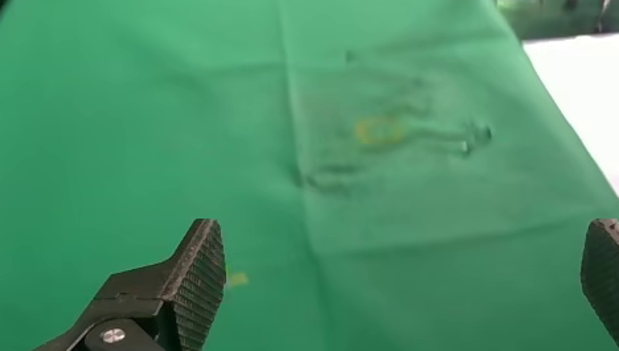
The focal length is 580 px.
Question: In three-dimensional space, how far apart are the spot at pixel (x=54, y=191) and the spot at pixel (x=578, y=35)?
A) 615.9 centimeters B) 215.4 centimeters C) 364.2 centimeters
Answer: B

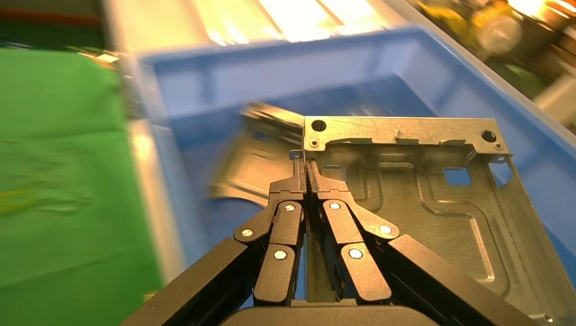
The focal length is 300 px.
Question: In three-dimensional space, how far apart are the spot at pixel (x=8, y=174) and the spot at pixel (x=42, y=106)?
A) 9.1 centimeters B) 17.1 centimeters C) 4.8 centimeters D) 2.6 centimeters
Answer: B

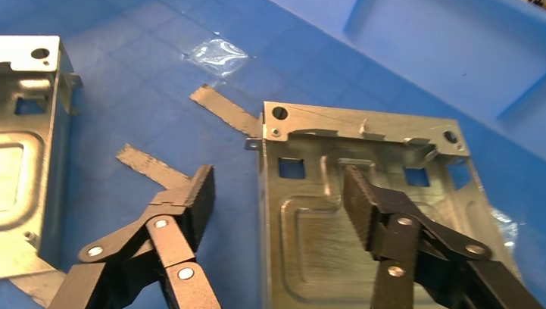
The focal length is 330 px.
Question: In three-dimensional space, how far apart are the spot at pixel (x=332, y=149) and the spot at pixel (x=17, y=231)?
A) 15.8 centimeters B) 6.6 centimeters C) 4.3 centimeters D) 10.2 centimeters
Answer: A

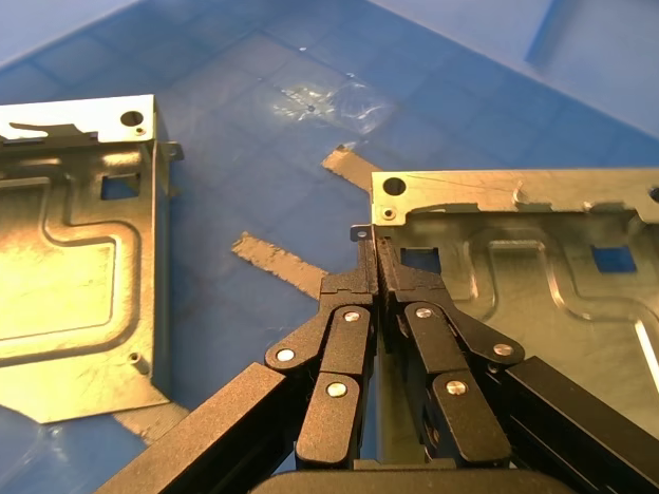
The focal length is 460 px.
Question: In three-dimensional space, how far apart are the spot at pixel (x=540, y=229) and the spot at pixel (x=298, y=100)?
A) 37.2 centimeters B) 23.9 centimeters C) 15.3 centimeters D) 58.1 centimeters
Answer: C

